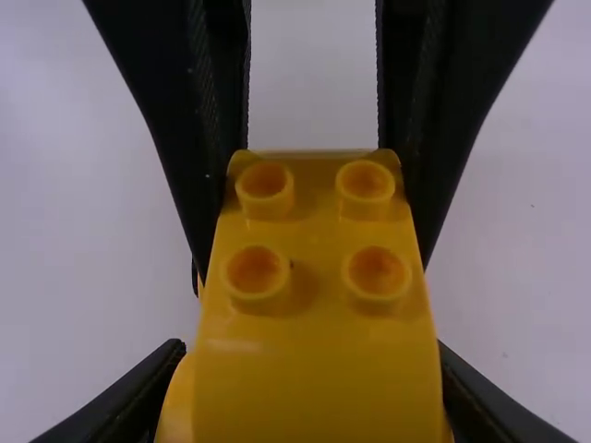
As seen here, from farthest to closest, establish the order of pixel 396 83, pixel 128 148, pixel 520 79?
1. pixel 520 79
2. pixel 128 148
3. pixel 396 83

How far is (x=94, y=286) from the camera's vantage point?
0.377ft

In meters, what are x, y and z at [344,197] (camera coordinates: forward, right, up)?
(0.062, 0.008, 0.005)

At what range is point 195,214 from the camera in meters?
0.067

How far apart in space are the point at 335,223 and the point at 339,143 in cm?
10.4

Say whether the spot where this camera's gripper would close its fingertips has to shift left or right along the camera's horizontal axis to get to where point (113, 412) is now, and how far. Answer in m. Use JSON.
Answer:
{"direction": "left", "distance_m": 0.031}

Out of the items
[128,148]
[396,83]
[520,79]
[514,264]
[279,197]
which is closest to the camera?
[279,197]

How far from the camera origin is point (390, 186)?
6.3 centimetres

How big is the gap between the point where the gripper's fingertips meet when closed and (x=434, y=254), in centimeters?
6.4

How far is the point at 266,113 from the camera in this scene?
16.9 centimetres

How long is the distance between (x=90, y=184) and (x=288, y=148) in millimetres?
80

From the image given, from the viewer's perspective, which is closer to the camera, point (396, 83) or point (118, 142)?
point (396, 83)

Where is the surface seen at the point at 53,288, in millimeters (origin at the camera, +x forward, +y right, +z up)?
(114, -77, -20)

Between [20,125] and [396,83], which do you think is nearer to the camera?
[396,83]

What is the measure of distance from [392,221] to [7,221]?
0.136 meters

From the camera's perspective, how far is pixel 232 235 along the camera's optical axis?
0.203 ft

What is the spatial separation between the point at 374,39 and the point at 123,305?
0.646 ft

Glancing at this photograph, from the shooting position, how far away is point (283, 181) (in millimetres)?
65

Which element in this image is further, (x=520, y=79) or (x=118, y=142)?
(x=520, y=79)

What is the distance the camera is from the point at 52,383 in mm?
98

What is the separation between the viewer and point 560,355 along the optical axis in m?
0.110

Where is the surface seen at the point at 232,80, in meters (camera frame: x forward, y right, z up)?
(0.087, -0.016, 0.035)

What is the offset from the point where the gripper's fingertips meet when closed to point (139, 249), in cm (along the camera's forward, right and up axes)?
(2.9, -5.4, 2.7)

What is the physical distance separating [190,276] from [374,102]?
0.121m

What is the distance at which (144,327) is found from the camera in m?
0.108

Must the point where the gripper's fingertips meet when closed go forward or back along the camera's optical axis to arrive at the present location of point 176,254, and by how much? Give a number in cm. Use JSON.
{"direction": "forward", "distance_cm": 2.9}
